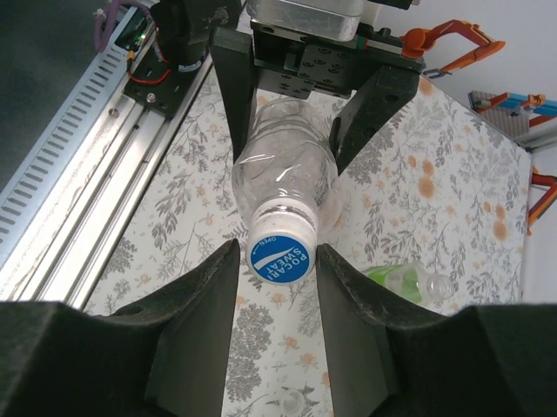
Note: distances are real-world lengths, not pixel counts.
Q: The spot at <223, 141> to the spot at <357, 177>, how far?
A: About 9.1 inches apart.
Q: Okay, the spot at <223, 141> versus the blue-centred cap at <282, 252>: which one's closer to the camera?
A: the blue-centred cap at <282, 252>
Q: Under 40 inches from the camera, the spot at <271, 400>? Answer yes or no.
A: yes
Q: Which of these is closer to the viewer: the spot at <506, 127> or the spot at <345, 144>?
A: the spot at <345, 144>
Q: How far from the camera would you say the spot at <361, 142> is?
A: About 8.7 inches from the camera.
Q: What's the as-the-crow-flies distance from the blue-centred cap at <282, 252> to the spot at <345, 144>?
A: They're about 4.2 inches apart.
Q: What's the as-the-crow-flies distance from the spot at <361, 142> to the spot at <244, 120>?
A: Roughly 3.0 inches.
